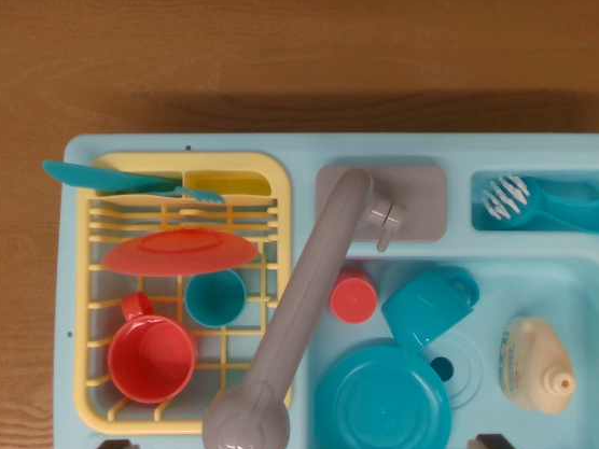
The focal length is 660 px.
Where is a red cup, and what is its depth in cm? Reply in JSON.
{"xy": [153, 350], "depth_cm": 47.3}
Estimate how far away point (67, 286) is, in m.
0.437
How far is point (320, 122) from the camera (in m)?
0.535
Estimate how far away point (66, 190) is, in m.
0.444
